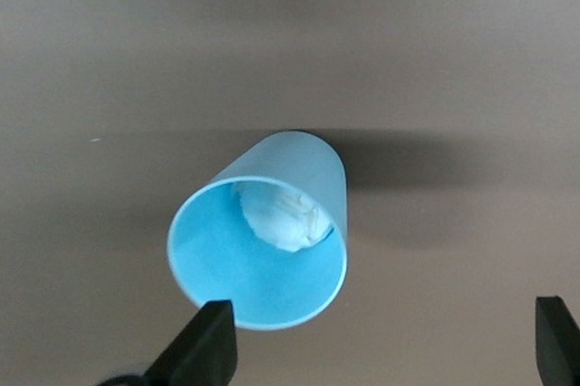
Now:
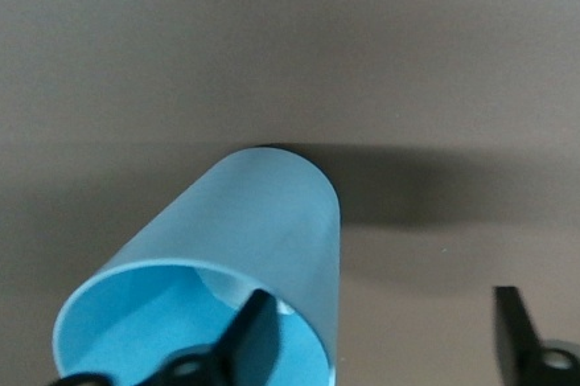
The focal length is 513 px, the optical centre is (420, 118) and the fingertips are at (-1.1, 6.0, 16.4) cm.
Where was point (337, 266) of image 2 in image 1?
[345, 209]
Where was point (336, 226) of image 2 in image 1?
[343, 184]
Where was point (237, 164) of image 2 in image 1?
[274, 140]
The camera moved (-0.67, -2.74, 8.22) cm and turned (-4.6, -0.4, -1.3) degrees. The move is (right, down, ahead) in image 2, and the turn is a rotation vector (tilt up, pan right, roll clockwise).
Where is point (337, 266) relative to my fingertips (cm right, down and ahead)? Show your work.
In image 1: (345, 209)
Lens distortion: small
Corrected for the turn = (345, 209) rotated by (4.6, 0.4, 1.3) degrees = (348, 165)
Disparity in y = 165 - 266 = -101 px
Pixels from centre = 165 - 118 = 47 px
Depth = (focal length × move down - pixels from centre × move ahead) / disparity = (513 × (-2.74) - 47 × 8.22) / (-101) = (-1405.62 - 386.34) / (-101) = -1791.96 / (-101) = 17.7 cm
Right of the camera = (x - centre x) × depth / focal length = (337 - 420) × 17.7 / 513 = -2.9 cm
Down from the camera = (y - centre y) × depth / focal length = (266 - 118) × 17.7 / 513 = 5.1 cm
Offset = (right, down, depth) - fingertips = (-2.9, 5.1, 17.7) - (-1.1, 6.0, 16.4) = (-1.8, -0.9, 1.3) cm
Would the fingertips close on that exact spot? no
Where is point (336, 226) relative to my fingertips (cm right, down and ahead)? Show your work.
In image 1: (343, 184)
Lens distortion: small
Corrected for the turn = (343, 184) rotated by (4.6, 0.4, 1.3) degrees = (346, 141)
Disparity in y = 141 - 226 = -85 px
Pixels from centre = 141 - 118 = 23 px
Depth = (focal length × move down - pixels from centre × move ahead) / disparity = (513 × (-2.74) - 23 × 8.22) / (-85) = (-1405.62 - 189.06) / (-85) = -1594.68 / (-85) = 18.8 cm
Right of the camera = (x - centre x) × depth / focal length = (336 - 420) × 18.8 / 513 = -3.1 cm
Down from the camera = (y - centre y) × depth / focal length = (226 - 118) × 18.8 / 513 = 4.0 cm
Offset = (right, down, depth) - fingertips = (-3.1, 4.0, 18.8) - (-1.1, 6.0, 16.4) = (-2.0, -2.0, 2.4) cm
Would the fingertips close on that exact spot? no
